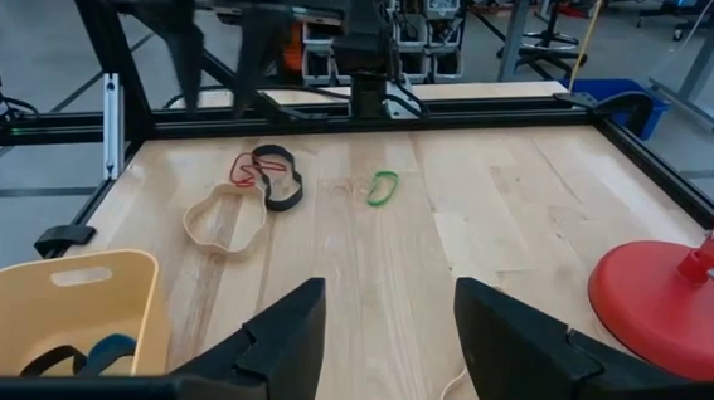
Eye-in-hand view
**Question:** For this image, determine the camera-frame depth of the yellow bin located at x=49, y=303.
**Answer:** 34 cm.

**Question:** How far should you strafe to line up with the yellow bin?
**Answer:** 26 cm left.

